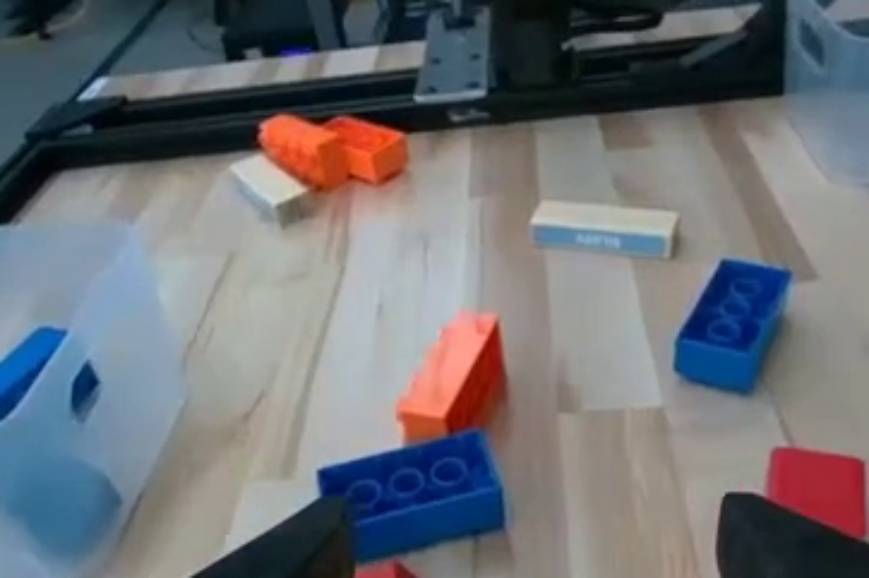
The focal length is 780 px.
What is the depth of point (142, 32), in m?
3.438
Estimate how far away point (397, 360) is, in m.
0.368
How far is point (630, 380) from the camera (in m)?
0.340
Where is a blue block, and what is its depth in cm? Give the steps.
Location: (421, 490)
Edge pixels: (400, 448), (425, 546)
Size in the image = √((425 - 400)² + (546 - 448)²) = 101 px
Physical size ≈ 3.8 cm
Distance from the camera = focal length × physical size / size in the image = 780 × 3.8 / 101 = 29.3 cm
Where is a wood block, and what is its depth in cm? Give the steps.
Location: (570, 224)
Edge pixels: (531, 222), (672, 235)
Size in the image = √((672 - 531)² + (235 - 222)²) = 142 px
Physical size ≈ 7.6 cm
Distance from the camera = focal length × physical size / size in the image = 780 × 7.6 / 142 = 41.7 cm
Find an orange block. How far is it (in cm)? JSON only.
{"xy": [447, 401], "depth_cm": 29.7}
